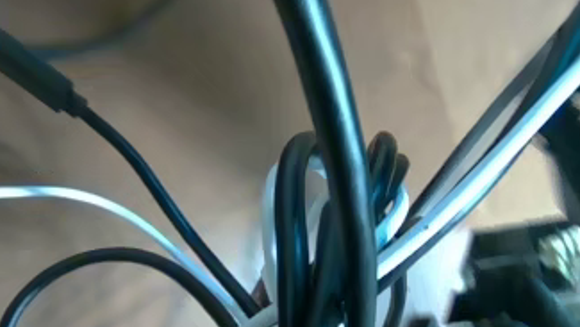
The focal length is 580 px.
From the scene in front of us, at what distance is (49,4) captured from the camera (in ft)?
0.823

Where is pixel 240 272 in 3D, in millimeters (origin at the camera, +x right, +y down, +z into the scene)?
(-28, 62, 328)

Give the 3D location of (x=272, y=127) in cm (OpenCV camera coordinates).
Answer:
(-1.2, -2.4, 39.4)

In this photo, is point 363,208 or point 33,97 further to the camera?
point 33,97

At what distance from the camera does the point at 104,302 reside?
24.1cm

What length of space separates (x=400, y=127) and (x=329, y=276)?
0.560 m

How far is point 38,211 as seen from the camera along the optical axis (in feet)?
0.735

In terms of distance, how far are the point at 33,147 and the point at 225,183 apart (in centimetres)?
12.5

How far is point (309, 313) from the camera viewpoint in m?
0.087

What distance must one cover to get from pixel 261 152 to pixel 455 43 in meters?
0.513

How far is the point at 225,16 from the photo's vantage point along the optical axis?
372 mm

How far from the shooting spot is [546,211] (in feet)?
2.749

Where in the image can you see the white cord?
(41, 193)

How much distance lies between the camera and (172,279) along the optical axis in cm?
27.9

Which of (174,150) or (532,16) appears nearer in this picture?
(174,150)

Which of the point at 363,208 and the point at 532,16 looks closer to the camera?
the point at 363,208

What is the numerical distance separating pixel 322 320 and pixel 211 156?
0.813 feet

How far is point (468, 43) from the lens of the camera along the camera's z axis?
792 millimetres
